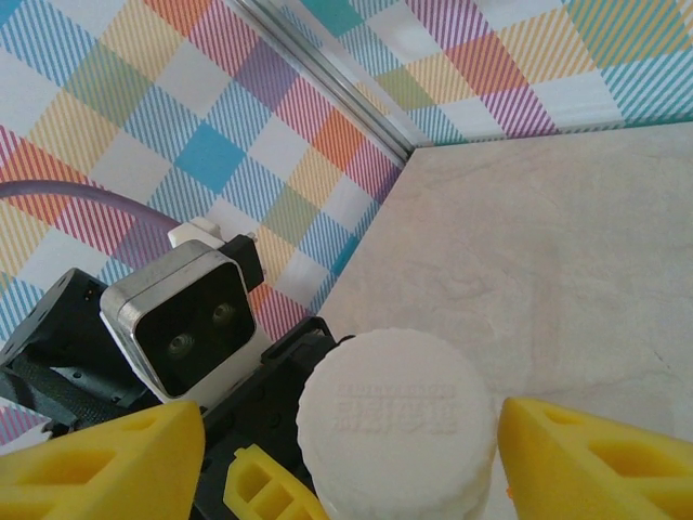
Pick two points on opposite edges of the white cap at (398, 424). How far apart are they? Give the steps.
Physical size ≈ 3.9 cm
Opposite edges: (298, 424), (494, 424)
Size in pixels = 494 - 298 = 196 px
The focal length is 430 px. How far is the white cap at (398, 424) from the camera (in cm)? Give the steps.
Distance = focal length × physical size / size in pixels = 430 × 3.9 / 196 = 8.6 cm
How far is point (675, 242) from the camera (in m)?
0.392
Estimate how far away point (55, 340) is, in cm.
19.7
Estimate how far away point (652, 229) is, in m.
0.413
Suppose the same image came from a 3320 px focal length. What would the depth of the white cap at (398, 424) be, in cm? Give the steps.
Distance = focal length × physical size / size in pixels = 3320 × 3.9 / 196 = 66.1 cm
